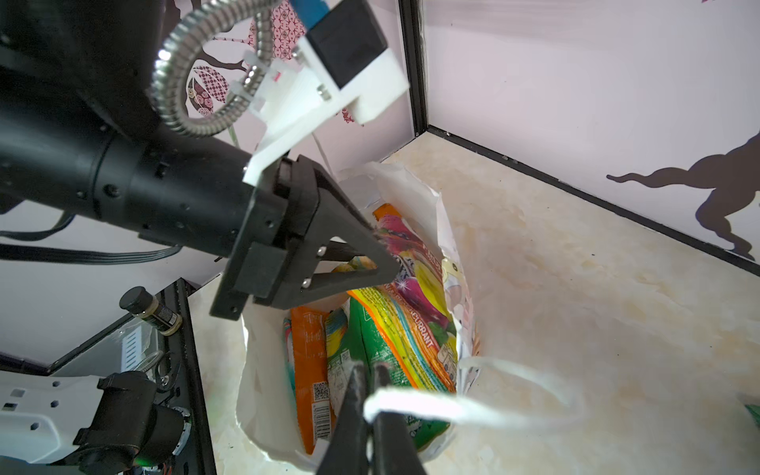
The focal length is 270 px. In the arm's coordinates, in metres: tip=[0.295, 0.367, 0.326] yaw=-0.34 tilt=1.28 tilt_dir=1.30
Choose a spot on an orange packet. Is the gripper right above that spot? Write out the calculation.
Orange packet: at (315, 413)
Going straight down, the gripper lands: below the image
Gap right in the image ~ -0.094 m
Gap up in the image ~ 0.035 m
Image right, in the arm's axes = (cos(yaw), sin(yaw)) = (cos(-0.34), sin(-0.34)) = (0.943, -0.333)
Image up, in the arm's axes = (-sin(yaw), cos(yaw)) = (0.333, 0.943)
Move = gap right * image right + gap up * image up = -0.094 * (0.943, -0.333) + 0.035 * (0.333, 0.943) = (-0.077, 0.064) m
New position = tip + move = (0.295, 0.367) + (-0.077, 0.064) = (0.218, 0.431) m
Distance to move = sqrt((-0.077)**2 + 0.064**2) = 0.100 m
Lined up (within 0.02 m)? 0.100 >= 0.02, so no
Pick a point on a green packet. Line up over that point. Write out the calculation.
Green packet: at (354, 339)
Going straight down, the gripper lands: below the image
Gap right in the image ~ -0.049 m
Gap up in the image ~ 0.082 m
Image right, in the arm's axes = (cos(yaw), sin(yaw)) = (cos(-0.34), sin(-0.34)) = (0.943, -0.333)
Image up, in the arm's axes = (-sin(yaw), cos(yaw)) = (0.333, 0.943)
Move = gap right * image right + gap up * image up = -0.049 * (0.943, -0.333) + 0.082 * (0.333, 0.943) = (-0.019, 0.094) m
New position = tip + move = (0.295, 0.367) + (-0.019, 0.094) = (0.276, 0.461) m
Distance to move = sqrt((-0.019)**2 + 0.094**2) = 0.096 m
Lined up to begin with (within 0.02 m)? 0.096 >= 0.02, so no
